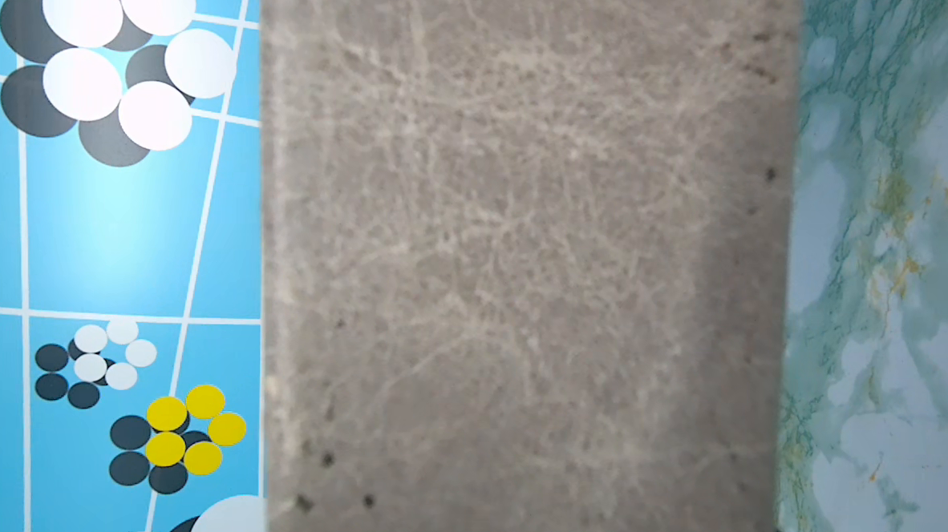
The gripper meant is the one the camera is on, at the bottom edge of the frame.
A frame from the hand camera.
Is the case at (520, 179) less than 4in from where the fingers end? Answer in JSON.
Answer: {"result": true}
